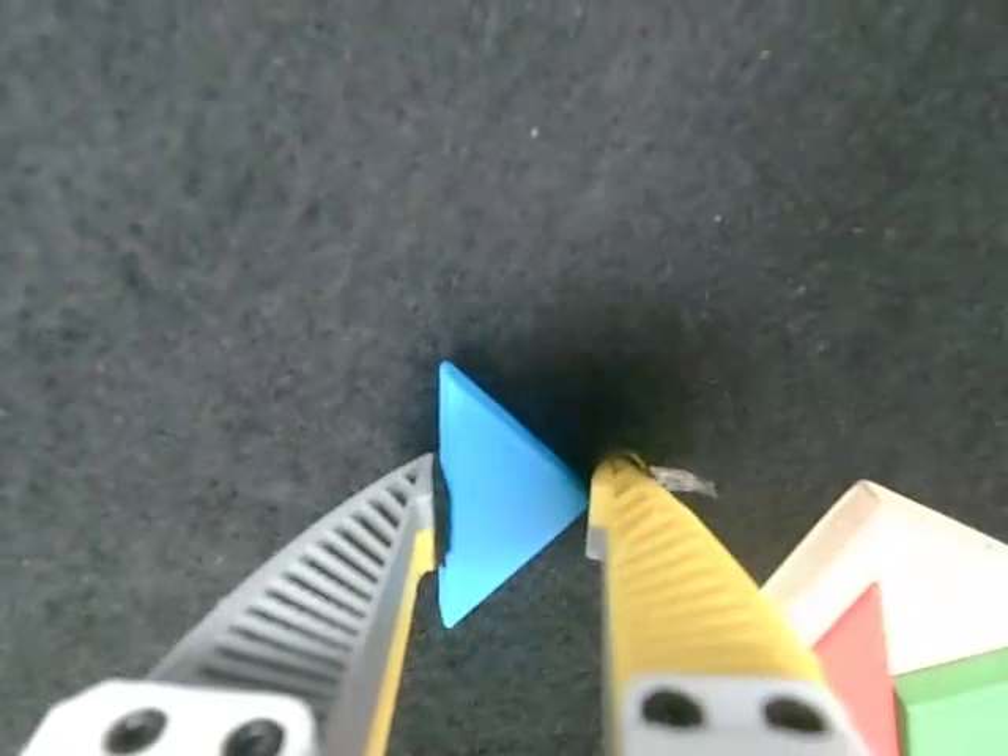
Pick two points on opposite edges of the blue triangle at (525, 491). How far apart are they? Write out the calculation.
Physical size: about 2.2 cm
Edge pixels: (448, 494), (585, 490)
Size in pixels = sqrt((585 - 448)^2 + (494 - 490)^2) = 137 px
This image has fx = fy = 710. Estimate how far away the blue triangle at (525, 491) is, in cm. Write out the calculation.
Distance from the camera = focal length * physical size / size in pixels = 710 * 2.2 / 137 = 11.4 cm
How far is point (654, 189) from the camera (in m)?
0.098
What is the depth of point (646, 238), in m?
0.102
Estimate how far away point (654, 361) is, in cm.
11.1
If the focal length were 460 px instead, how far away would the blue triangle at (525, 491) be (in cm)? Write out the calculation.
Distance from the camera = focal length * physical size / size in pixels = 460 * 2.2 / 137 = 7.4 cm
